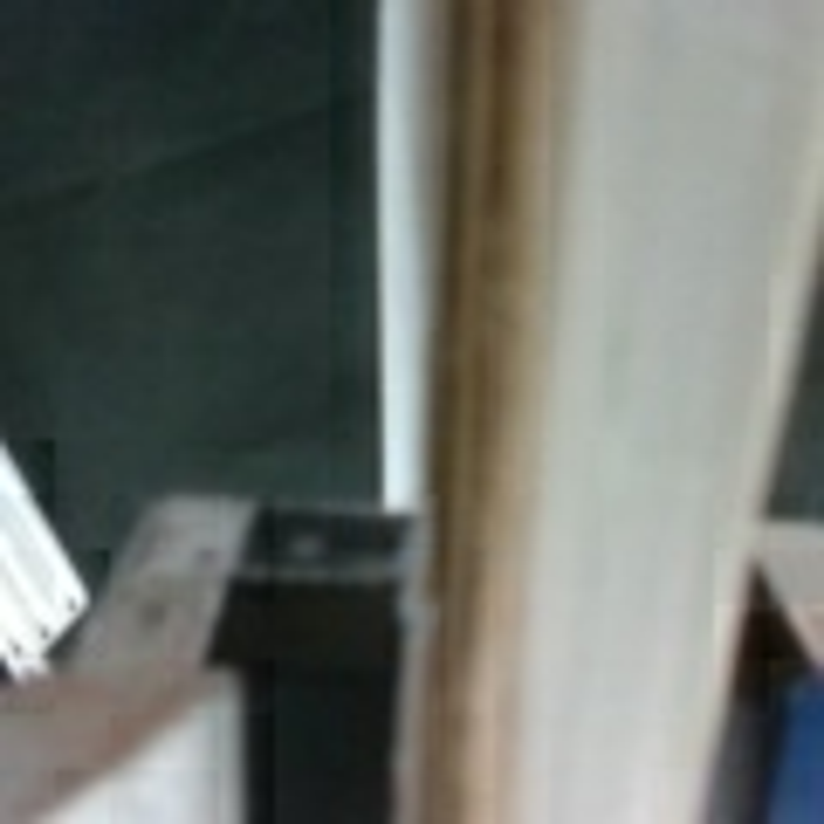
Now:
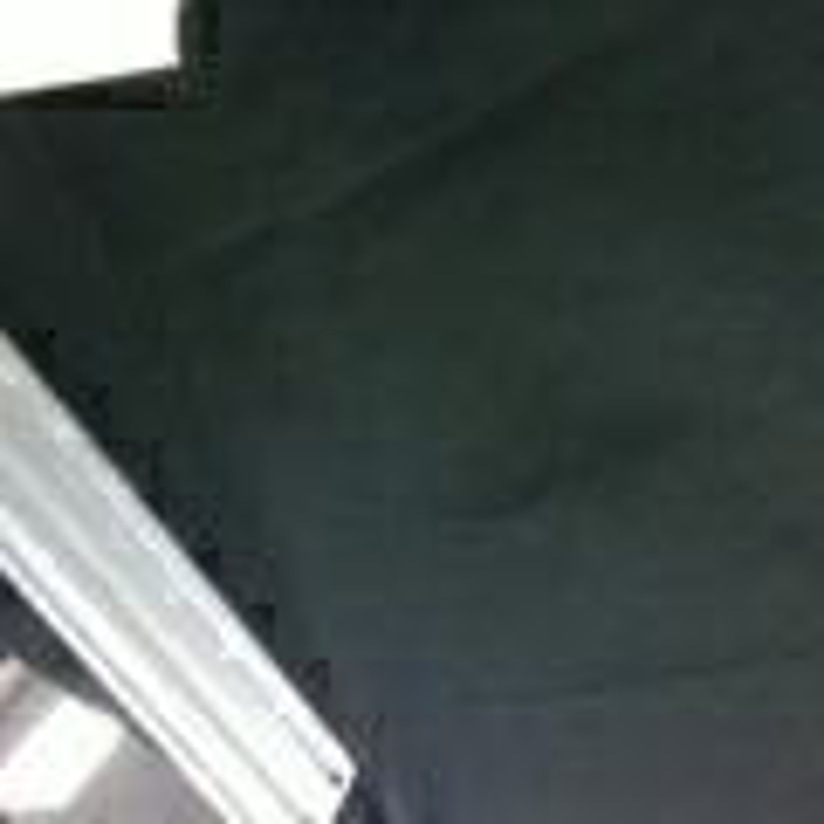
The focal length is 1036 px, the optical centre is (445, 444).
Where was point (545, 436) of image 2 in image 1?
[294, 383]
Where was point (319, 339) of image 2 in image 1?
[122, 278]
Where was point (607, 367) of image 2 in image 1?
[345, 333]
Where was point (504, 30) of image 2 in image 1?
[291, 64]
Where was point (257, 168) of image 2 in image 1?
[90, 129]
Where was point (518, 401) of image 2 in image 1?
[275, 352]
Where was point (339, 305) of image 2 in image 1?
[143, 252]
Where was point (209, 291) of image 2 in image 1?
[34, 223]
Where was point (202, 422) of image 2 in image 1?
[10, 336]
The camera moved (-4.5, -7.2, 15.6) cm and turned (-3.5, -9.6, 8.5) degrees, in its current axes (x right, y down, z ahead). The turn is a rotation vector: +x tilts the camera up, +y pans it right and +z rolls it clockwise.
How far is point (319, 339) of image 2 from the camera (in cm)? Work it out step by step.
Match in image 1: (122, 278)
Lens distortion: small
With the camera's turn undone = (122, 278) rotated by (3.5, 9.6, -8.5) degrees = (277, 256)
Shift in y = 256 − 339 = -83 px
Pixels from centre = 256 − 444 = -188 px
Depth = (focal length × move down − pixels from centre × move ahead) ÷ shift = (1036 × (-7.2) − (-188) × 15.6) ÷ (-83) = (-7459.2 − (-2932.8)) ÷ (-83) = -4526.4 ÷ (-83) = 54.5 cm
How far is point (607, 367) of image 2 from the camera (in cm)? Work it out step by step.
Match in image 1: (345, 333)
Lens distortion: small
With the camera's turn undone = (345, 333) rotated by (3.5, 9.6, -8.5) degrees = (498, 272)
Shift in x = 498 − 607 = -109 px
Pixels from centre = 498 − 445 = 53 px
Depth = (focal length × move right − pixels from centre × move ahead) ÷ shift = (1036 × (-4.5) − 53 × 15.6) ÷ (-109) = (-4662 − 826.8) ÷ (-109) = -5488.8 ÷ (-109) = 50.4 cm
